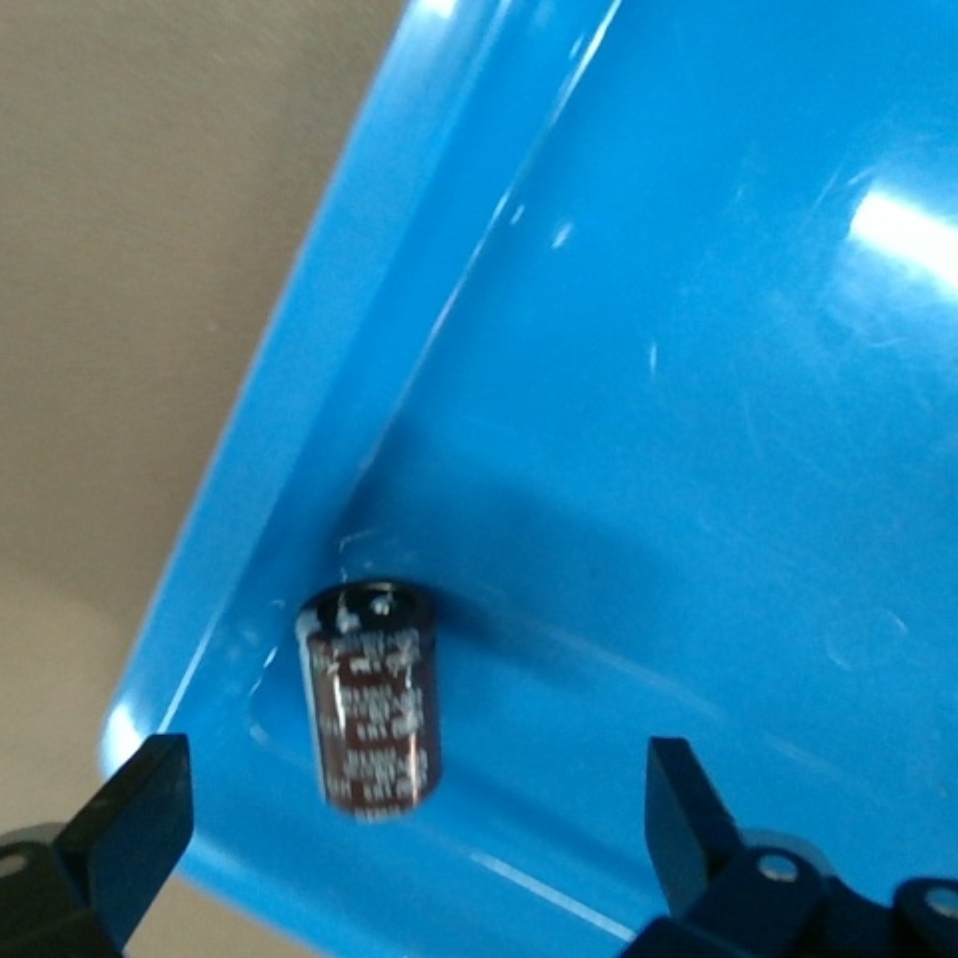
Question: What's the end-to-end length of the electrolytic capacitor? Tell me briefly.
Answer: I'd say 5.0 cm.

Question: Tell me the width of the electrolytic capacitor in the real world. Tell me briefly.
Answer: I'd say 2.6 cm.

